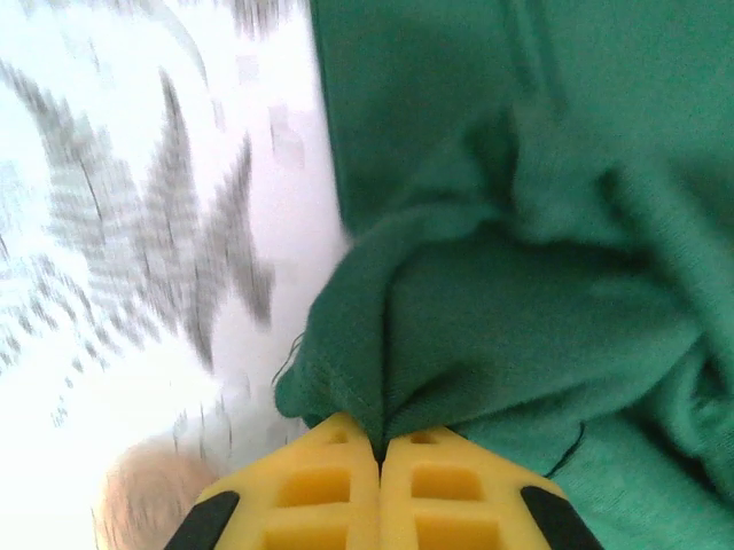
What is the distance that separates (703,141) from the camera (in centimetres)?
12.3

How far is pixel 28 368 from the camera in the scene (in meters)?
0.120

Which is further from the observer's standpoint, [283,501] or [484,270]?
[484,270]

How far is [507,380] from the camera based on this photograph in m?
0.093

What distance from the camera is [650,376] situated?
0.108 m

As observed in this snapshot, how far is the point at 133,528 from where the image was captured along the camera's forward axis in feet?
0.405

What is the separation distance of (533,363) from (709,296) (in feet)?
0.168

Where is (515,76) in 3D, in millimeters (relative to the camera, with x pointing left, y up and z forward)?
(-40, 55, 123)

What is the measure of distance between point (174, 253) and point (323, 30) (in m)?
0.073

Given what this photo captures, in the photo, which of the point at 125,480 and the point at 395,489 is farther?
the point at 125,480

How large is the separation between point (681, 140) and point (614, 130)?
1.9 centimetres

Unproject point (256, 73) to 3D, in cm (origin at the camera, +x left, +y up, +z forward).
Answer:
(3.1, 5.5, 12.0)

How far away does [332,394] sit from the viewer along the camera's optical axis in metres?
0.092

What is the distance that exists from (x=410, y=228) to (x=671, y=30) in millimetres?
94

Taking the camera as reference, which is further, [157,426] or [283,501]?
[157,426]

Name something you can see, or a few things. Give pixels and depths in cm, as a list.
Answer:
- t-shirt [539,287]: 10.7 cm

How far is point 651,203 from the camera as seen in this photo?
0.364 feet

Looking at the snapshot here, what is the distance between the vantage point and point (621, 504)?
0.366ft
